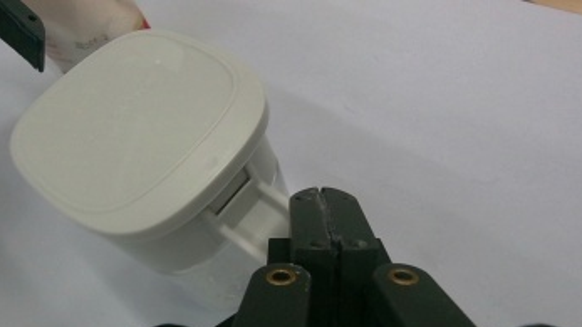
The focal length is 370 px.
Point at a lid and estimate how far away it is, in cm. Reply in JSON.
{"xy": [135, 140], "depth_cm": 11.6}
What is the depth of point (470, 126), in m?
0.227
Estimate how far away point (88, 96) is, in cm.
13.1
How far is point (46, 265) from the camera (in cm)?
23.7
